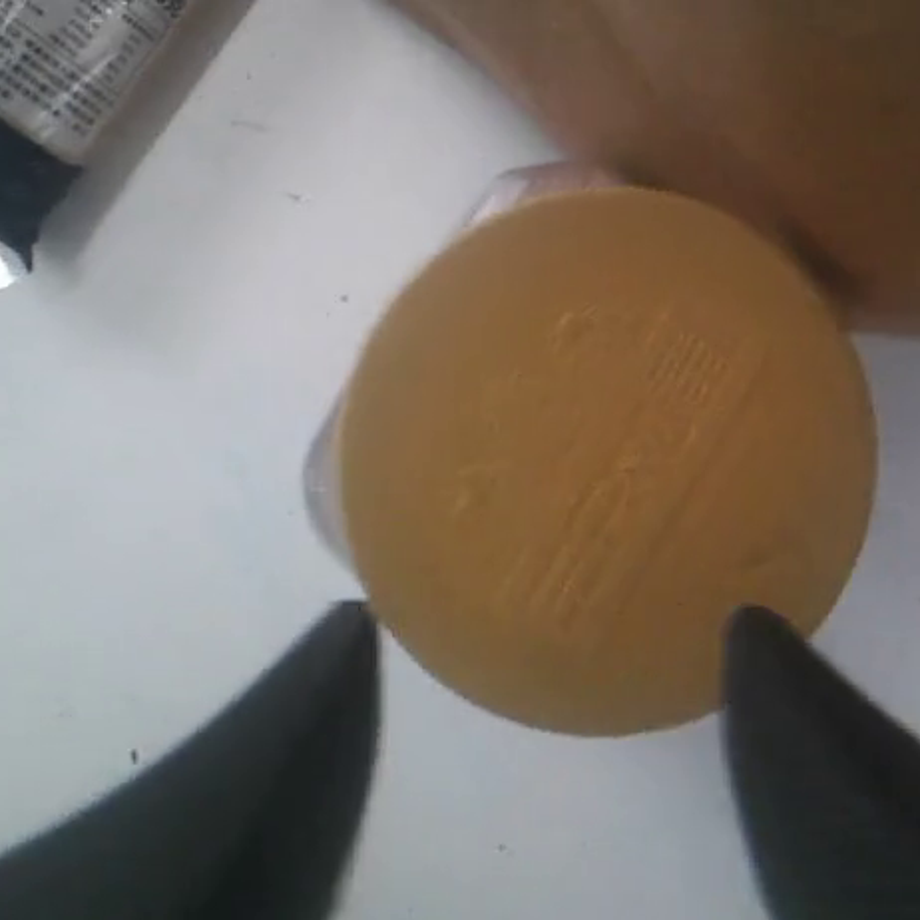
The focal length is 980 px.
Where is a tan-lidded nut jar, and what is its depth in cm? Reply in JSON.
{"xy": [612, 449], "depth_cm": 15.0}
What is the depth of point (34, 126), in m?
0.287
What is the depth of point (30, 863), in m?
0.067
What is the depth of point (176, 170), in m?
0.307
